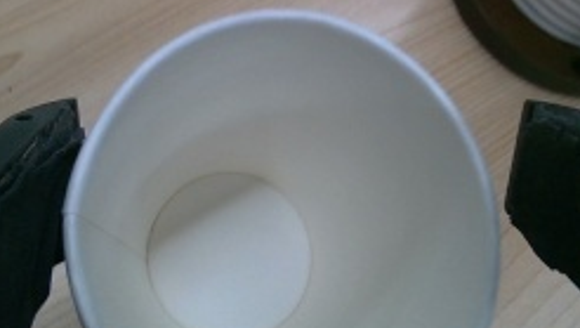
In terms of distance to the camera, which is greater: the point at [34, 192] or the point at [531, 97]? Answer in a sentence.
When the point at [34, 192] and the point at [531, 97] are compared by camera distance, the farther is the point at [531, 97].
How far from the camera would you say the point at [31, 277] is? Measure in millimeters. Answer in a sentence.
The scene depth at the point at [31, 277] is 74 millimetres.
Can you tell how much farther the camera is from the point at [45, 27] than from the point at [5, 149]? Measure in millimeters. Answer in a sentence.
From the camera, the point at [45, 27] is more distant than the point at [5, 149] by 104 millimetres.
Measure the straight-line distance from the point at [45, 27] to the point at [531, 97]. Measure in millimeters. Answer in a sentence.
Between the point at [45, 27] and the point at [531, 97], the distance is 191 millimetres.
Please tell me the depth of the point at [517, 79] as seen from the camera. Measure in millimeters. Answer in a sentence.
From where the picture was taken, the point at [517, 79] is about 214 millimetres away.
